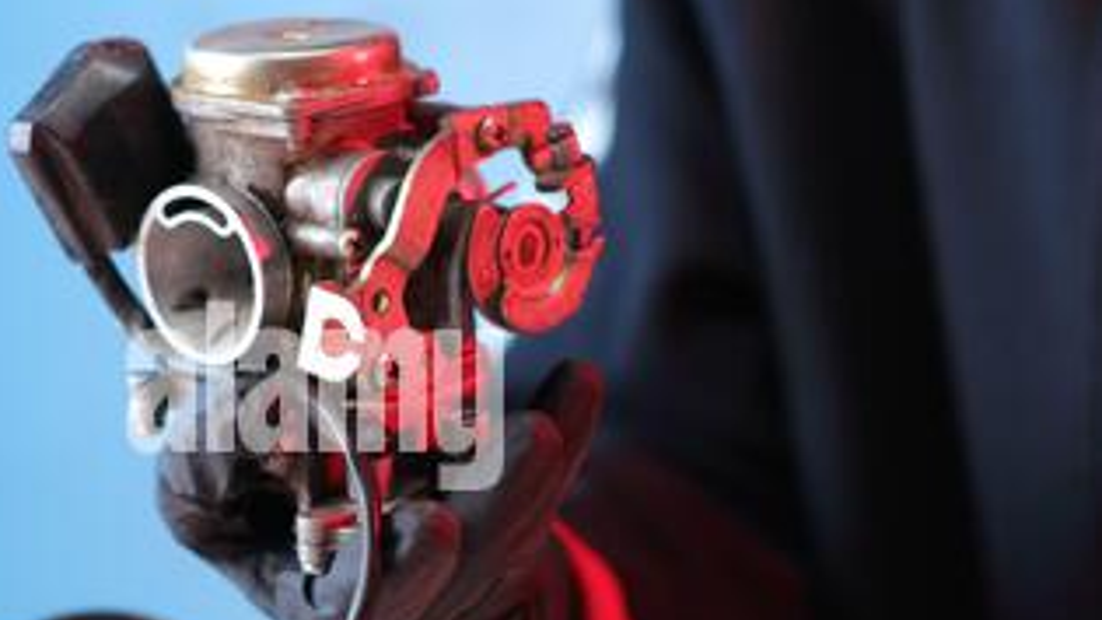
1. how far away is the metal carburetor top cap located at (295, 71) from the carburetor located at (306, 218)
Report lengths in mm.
29 mm
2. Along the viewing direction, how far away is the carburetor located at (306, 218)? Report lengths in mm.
655 mm
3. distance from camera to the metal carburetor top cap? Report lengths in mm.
646 mm
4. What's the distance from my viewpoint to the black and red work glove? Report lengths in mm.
679 mm
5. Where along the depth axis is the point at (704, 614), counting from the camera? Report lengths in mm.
877 mm
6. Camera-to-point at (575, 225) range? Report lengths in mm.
680 mm
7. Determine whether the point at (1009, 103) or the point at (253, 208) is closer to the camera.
the point at (253, 208)
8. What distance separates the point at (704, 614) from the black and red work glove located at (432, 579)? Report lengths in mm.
213 mm
